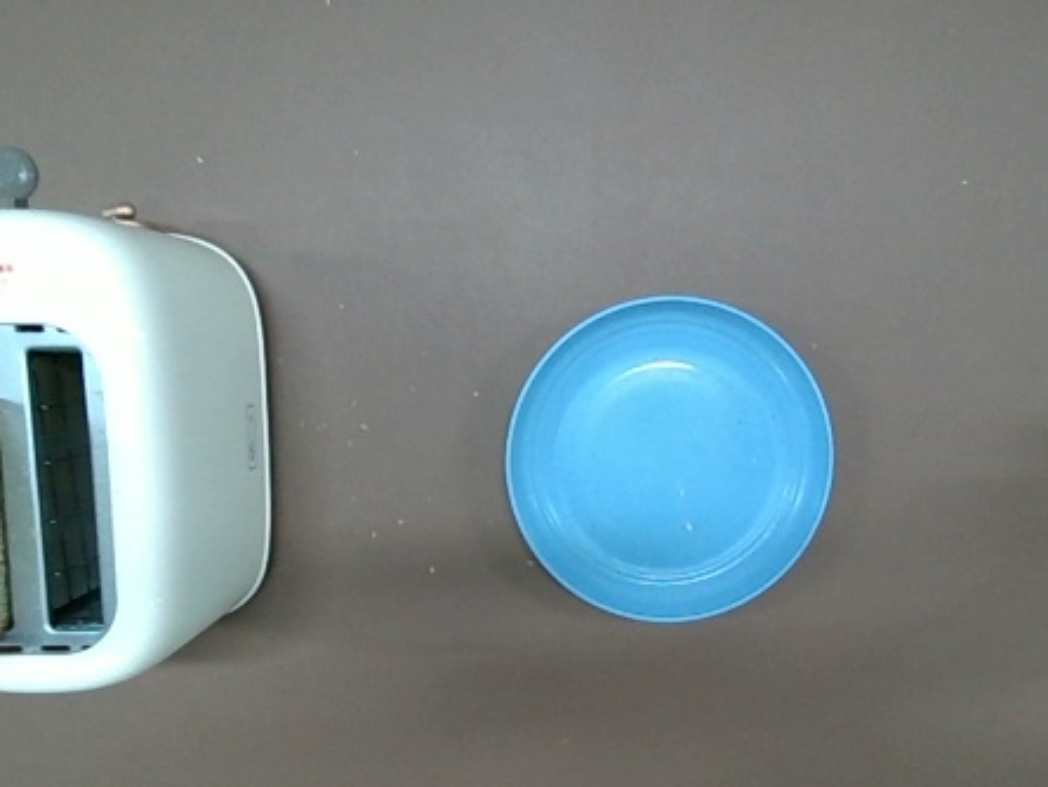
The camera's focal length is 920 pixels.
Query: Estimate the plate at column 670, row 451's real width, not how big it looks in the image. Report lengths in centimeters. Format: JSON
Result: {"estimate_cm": 19.8}
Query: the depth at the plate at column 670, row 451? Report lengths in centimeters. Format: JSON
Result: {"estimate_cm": 56.6}
